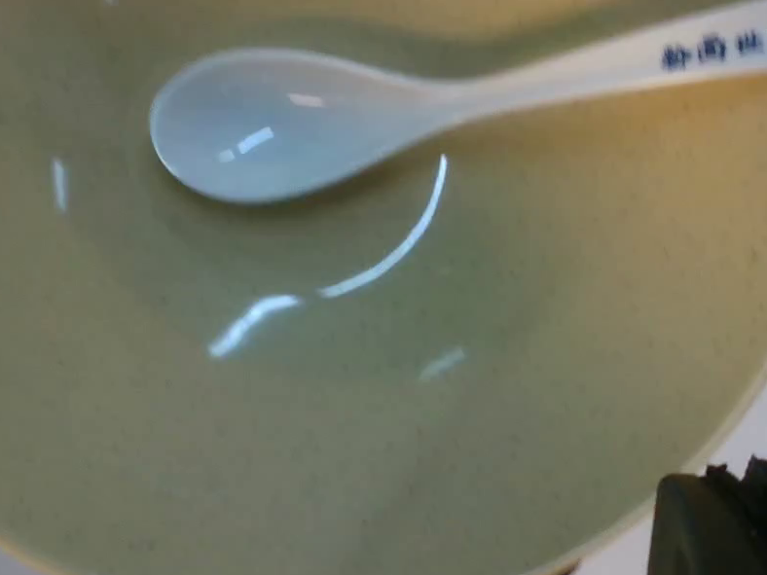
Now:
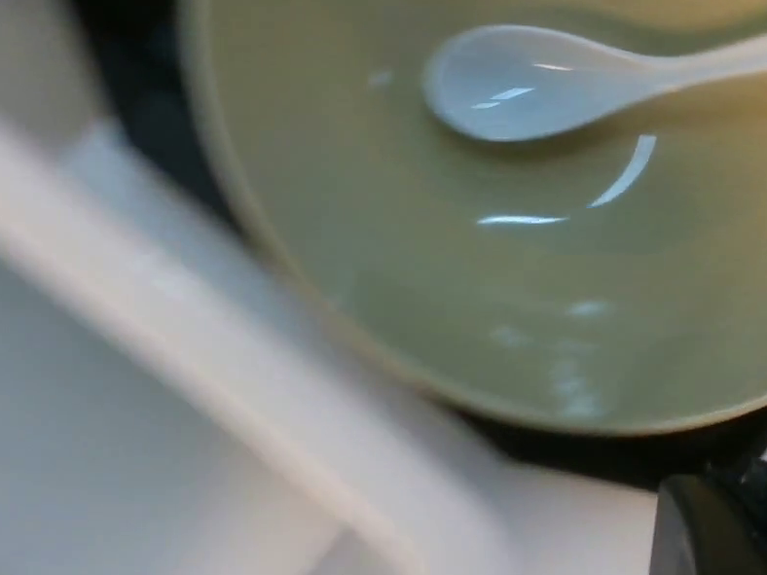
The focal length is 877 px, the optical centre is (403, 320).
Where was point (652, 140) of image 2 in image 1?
[444, 183]
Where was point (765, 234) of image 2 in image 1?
[595, 300]
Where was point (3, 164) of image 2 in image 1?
out of view
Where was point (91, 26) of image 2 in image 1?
out of view
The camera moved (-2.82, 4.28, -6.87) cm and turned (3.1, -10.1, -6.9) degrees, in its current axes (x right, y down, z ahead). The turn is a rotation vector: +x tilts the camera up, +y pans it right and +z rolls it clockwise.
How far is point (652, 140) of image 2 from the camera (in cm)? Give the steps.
Same point in image 1: (444, 183)
Lens distortion: small
Corrected for the turn = (444, 183) rotated by (-3.1, 10.1, 6.9) degrees = (615, 244)
Parallax in y = 244 - 140 = 104 px
Pixels from centre = 244 - 320 = -76 px
Depth = (focal length * move down - pixels from centre * move ahead) / parallax = (877 * 4.28 - (-76) * (-6.87)) / 104 = (3753.56 - 522.12) / 104 = 3231.44 / 104 = 31.1 cm
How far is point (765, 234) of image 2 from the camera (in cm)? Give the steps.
Same point in image 1: (595, 300)
Lens distortion: small
Corrected for the turn = (595, 300) rotated by (-3.1, 10.1, 6.9) degrees = (763, 382)
Parallax in y = 382 - 234 = 148 px
Pixels from centre = 382 - 320 = 62 px
Depth = (focal length * move down - pixels from centre * move ahead) / parallax = (877 * 4.28 - 62 * (-6.87)) / 148 = (3753.56 - (-425.94)) / 148 = 4179.5 / 148 = 28.2 cm
